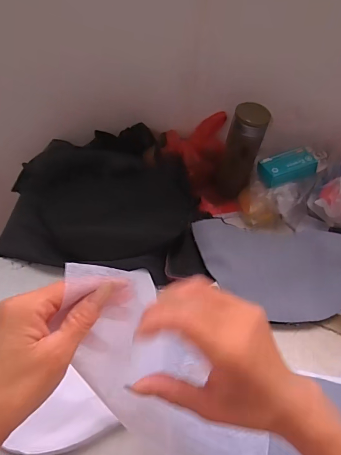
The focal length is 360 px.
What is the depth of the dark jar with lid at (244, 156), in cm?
69.1
